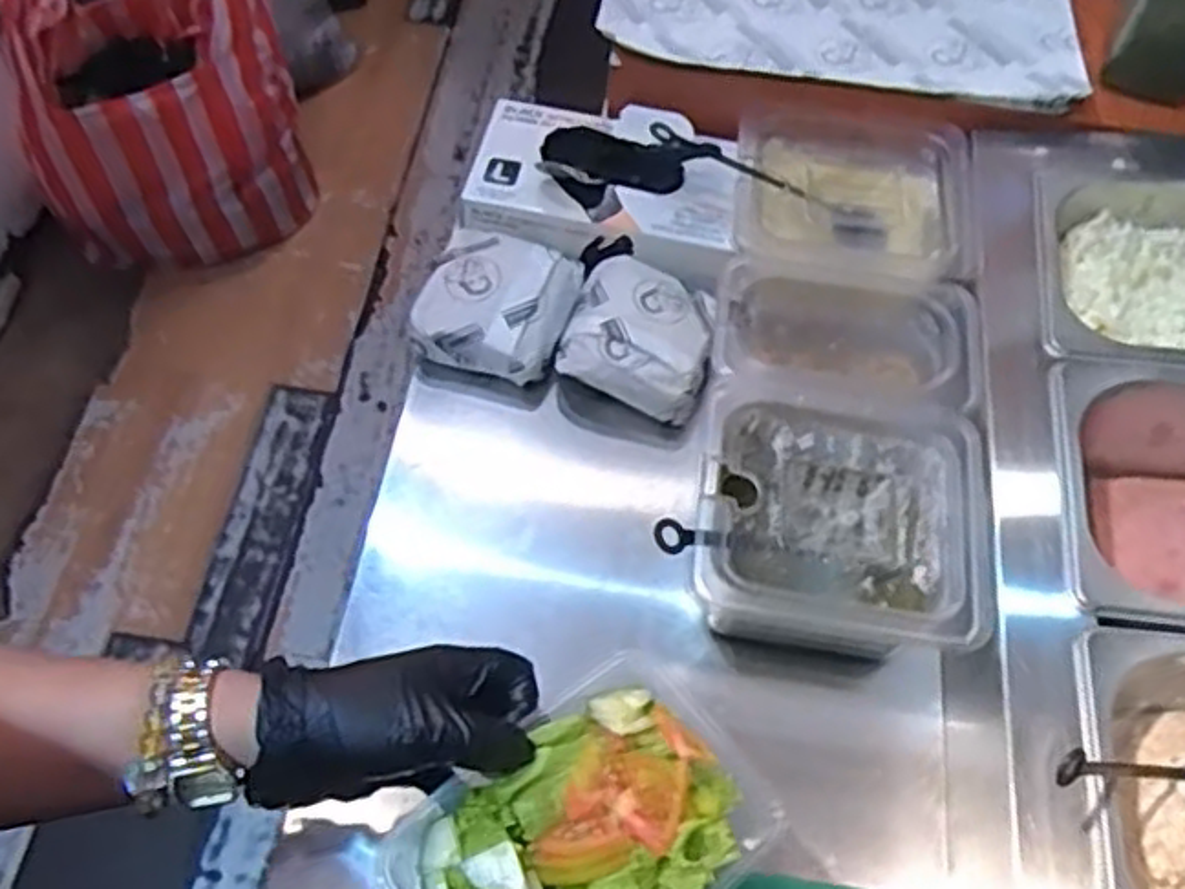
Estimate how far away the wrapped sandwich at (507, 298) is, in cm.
77.6
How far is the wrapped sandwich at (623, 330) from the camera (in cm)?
76.7
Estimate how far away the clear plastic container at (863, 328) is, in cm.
72.4
